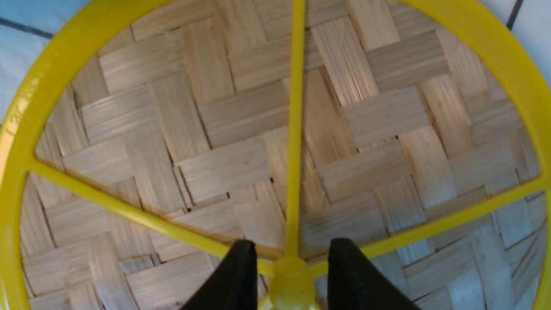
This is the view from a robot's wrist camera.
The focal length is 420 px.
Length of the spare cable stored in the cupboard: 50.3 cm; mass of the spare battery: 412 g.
What's the straight distance from the spot at (x=256, y=241) over to the spot at pixel (x=292, y=286)? -> ~1.8 cm
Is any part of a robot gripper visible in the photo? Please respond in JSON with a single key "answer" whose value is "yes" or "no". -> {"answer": "yes"}
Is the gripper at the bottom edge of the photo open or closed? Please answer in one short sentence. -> The gripper is partly open, with a gap between its two dark fingers.
From where this photo was taken, how far away is the spot at (x=494, y=246)? -> ~14.9 cm
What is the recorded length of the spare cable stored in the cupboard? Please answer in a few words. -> 50.3 cm
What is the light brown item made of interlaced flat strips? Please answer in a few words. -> A woven mat or tray
